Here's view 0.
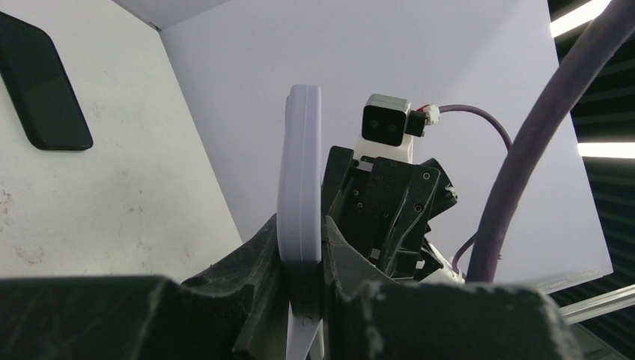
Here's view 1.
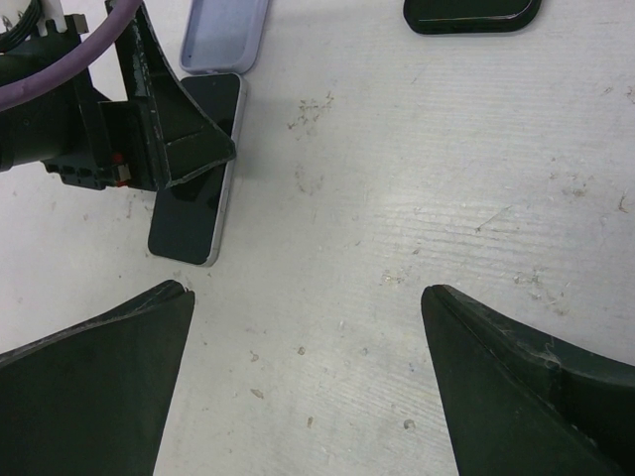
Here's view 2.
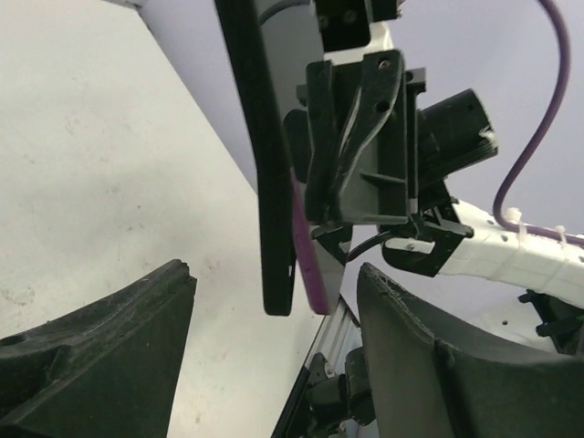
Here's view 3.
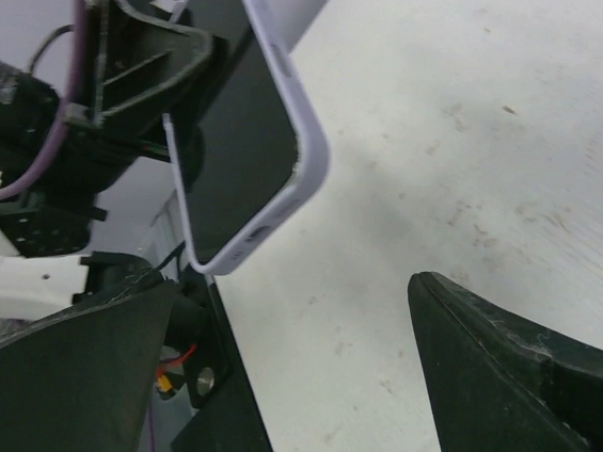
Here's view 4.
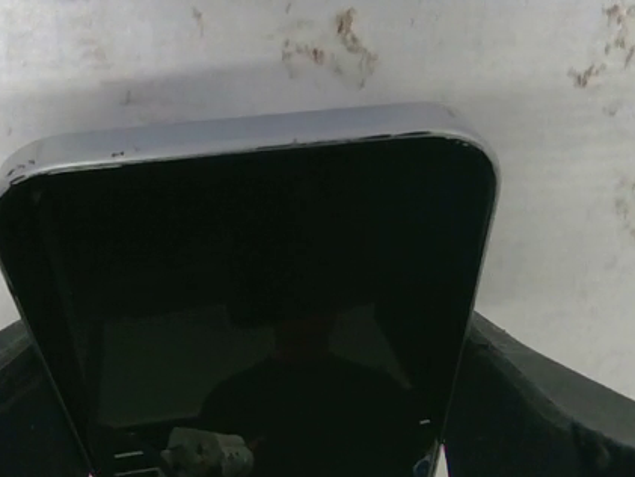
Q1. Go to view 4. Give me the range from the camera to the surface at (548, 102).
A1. The z-distance from the camera to the surface at (548, 102) is 0.150 metres.

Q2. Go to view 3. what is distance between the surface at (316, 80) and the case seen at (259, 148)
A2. As the crow flies, the surface at (316, 80) to the case seen at (259, 148) is 0.474 metres.

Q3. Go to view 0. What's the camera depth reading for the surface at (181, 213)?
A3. The surface at (181, 213) sits 0.570 metres from the camera.

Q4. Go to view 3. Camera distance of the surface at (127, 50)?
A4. The estimated depth of the surface at (127, 50) from the camera is 0.250 metres.

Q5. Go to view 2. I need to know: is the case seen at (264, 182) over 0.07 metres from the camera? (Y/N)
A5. Y

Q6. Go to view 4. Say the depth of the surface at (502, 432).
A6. In camera coordinates, the surface at (502, 432) has a depth of 0.097 metres.

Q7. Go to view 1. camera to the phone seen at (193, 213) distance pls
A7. Seen from the camera, the phone seen at (193, 213) lies at a depth of 0.326 metres.

